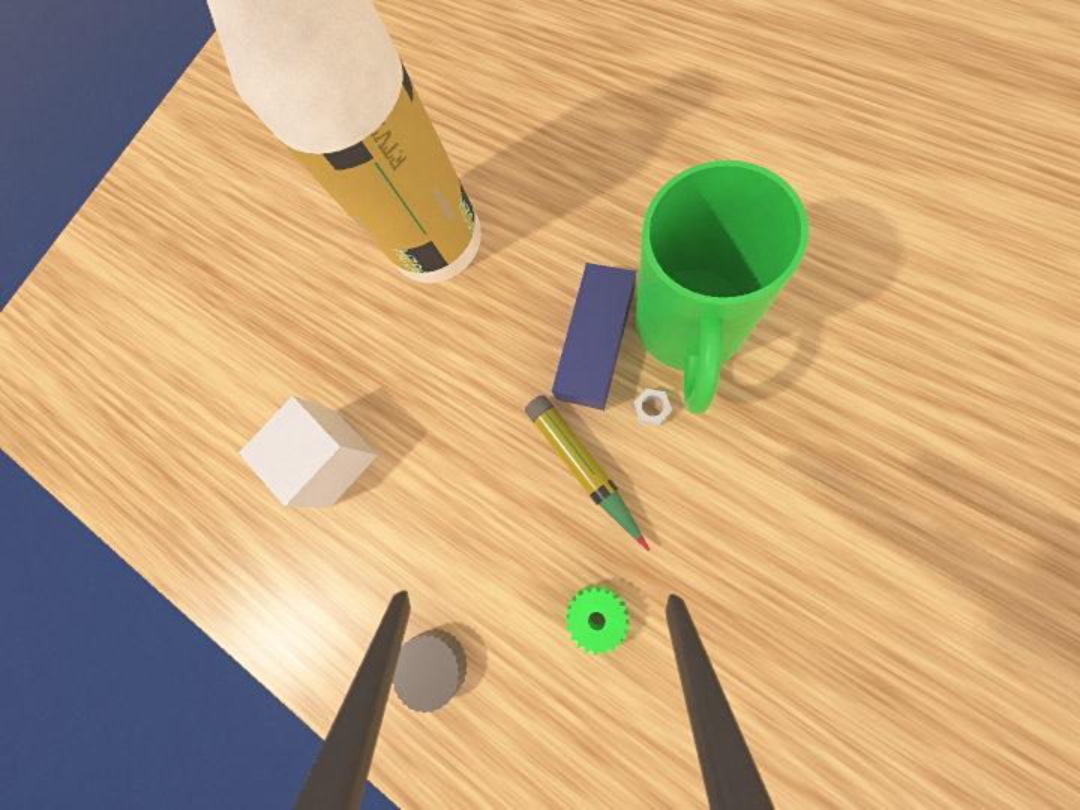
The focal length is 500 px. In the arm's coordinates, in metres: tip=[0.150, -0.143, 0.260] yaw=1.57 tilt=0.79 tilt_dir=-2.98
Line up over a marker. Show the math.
Marker: at (582, 464)
Going straight down, the gripper lands at: (585, 551)
Gap right in the picture ~ 0.000 m
Gap up in the picture ~ 0.049 m
Picture right, in the arm's axes = (cos(yaw), sin(yaw)) = (cos(1.57), sin(1.57)) = (0.001, 1.000)
Picture up, in the arm's axes = (-sin(yaw), cos(yaw)) = (-1.000, 0.001)
Move = gap right * picture right + gap up * picture up = 0.000 * (0.001, 1.000) + 0.049 * (-1.000, 0.001) = (-0.049, 0.000) m
New position = tip + move = (0.150, -0.143) + (-0.049, 0.000) = (0.101, -0.143) m
Distance to move = sqrt((-0.049)**2 + 0.000**2) = 0.049 m
Lined up before moving (within 0.02 m)? 0.049 >= 0.02, so no
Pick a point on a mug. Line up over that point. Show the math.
Mug: at (714, 254)
Going straight down, the gripper lands at: (585, 551)
Gap right in the picture ~ 0.078 m
Gap up in the picture ~ 0.169 m
Picture right, in the arm's axes = (cos(yaw), sin(yaw)) = (cos(1.57), sin(1.57)) = (0.001, 1.000)
Picture up, in the arm's axes = (-sin(yaw), cos(yaw)) = (-1.000, 0.001)
Move = gap right * picture right + gap up * picture up = 0.078 * (0.001, 1.000) + 0.169 * (-1.000, 0.001) = (-0.169, 0.078) m
New position = tip + move = (0.150, -0.143) + (-0.169, 0.078) = (-0.019, -0.065) m
Distance to move = sqrt((-0.169)**2 + 0.078**2) = 0.186 m
Lined up before moving (within 0.02 m)? 0.186 >= 0.02, so no
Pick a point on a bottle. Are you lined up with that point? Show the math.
Bottle: at (353, 123)
Going straight down, the gripper lands at: (585, 551)
Gap right in the picture ~ -0.086 m
Gap up in the picture ~ 0.181 m
Picture right, in the arm's axes = (cos(yaw), sin(yaw)) = (cos(1.57), sin(1.57)) = (0.001, 1.000)
Picture up, in the arm's axes = (-sin(yaw), cos(yaw)) = (-1.000, 0.001)
Move = gap right * picture right + gap up * picture up = -0.086 * (0.001, 1.000) + 0.181 * (-1.000, 0.001) = (-0.181, -0.086) m
New position = tip + move = (0.150, -0.143) + (-0.181, -0.086) = (-0.031, -0.229) m
Distance to move = sqrt((-0.181)**2 + (-0.086)**2) = 0.200 m
Lined up (within 0.02 m)? 0.200 >= 0.02, so no
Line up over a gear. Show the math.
Gear: at (591, 630)
Going straight down, the gripper lands at: (585, 551)
Gap right in the picture ~ 0.004 m
Gap up in the picture ~ -0.039 m
Picture right, in the arm's axes = (cos(yaw), sin(yaw)) = (cos(1.57), sin(1.57)) = (0.001, 1.000)
Picture up, in the arm's axes = (-sin(yaw), cos(yaw)) = (-1.000, 0.001)
Move = gap right * picture right + gap up * picture up = 0.004 * (0.001, 1.000) + (-0.039) * (-1.000, 0.001) = (0.039, 0.004) m
New position = tip + move = (0.150, -0.143) + (0.039, 0.004) = (0.189, -0.139) m
Distance to move = sqrt(0.039**2 + 0.004**2) = 0.039 m
Lined up before moving (within 0.02 m)? 0.039 >= 0.02, so no
